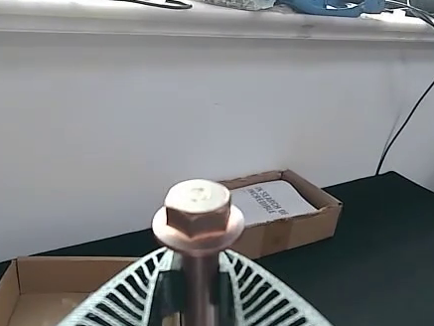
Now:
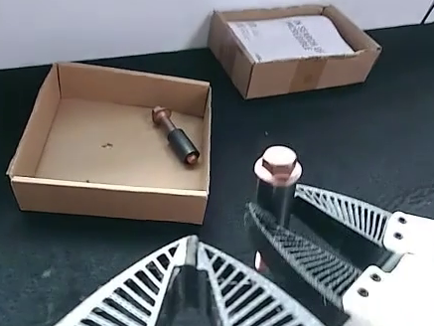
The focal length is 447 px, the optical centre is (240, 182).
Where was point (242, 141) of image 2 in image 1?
hidden
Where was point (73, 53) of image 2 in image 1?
[38, 246]
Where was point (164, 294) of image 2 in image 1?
on the gripper
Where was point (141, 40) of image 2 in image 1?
[107, 224]
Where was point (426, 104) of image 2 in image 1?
[398, 250]
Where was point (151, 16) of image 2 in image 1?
[116, 201]
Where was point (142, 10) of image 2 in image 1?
[107, 196]
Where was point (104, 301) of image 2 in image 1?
on the gripper
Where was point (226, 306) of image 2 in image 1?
on the gripper
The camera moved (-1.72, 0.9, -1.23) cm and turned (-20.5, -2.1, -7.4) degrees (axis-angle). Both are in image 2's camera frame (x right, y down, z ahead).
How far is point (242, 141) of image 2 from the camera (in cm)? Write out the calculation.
Match in image 1: hidden, so can't triangulate
Depth by eye ≈ 55.3 cm
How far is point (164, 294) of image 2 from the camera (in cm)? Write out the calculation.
Match in image 1: it moves with the camera, so can't triangulate
Depth by eye ≈ 10.7 cm
